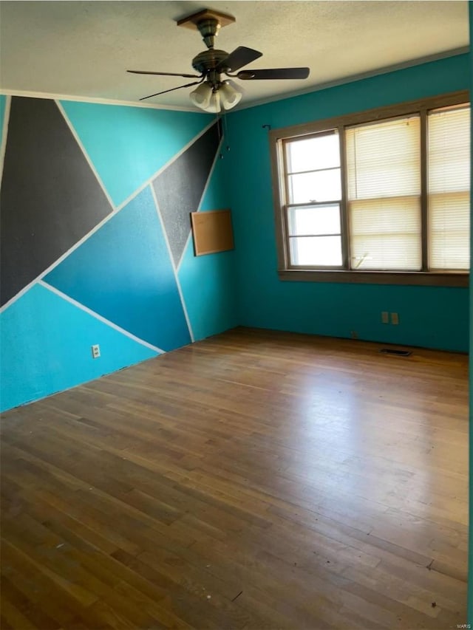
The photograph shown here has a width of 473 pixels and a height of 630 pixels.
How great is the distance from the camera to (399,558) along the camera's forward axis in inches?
78.5

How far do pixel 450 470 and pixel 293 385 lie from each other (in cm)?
156

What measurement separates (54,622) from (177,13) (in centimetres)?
302

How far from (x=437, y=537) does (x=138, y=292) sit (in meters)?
3.63

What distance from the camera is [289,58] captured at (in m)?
3.75

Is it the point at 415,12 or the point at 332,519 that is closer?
the point at 332,519

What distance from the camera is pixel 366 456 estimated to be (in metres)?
2.81

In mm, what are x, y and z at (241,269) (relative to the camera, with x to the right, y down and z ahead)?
(60, -571, 6020)

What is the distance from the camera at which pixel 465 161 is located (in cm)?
413

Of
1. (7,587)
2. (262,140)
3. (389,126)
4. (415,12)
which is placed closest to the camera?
(7,587)

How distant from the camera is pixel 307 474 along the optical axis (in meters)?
2.67

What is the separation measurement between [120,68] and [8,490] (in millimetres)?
2982

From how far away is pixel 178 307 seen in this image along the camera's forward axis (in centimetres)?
539

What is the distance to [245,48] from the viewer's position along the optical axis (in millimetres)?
2473

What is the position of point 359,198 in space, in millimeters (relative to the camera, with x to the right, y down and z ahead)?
(1232, -1169, 4836)

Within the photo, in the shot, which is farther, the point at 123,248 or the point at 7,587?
the point at 123,248

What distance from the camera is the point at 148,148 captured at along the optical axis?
4938 millimetres

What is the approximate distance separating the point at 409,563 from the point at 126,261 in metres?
3.72

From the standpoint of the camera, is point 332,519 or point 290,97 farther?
point 290,97

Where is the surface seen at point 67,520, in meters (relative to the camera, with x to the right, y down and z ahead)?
(-0.86, 1.04, 2.45)

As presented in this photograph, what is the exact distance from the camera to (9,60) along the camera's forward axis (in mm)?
3182

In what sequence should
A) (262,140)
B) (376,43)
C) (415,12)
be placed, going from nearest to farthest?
1. (415,12)
2. (376,43)
3. (262,140)

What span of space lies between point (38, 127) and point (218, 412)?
9.21 ft
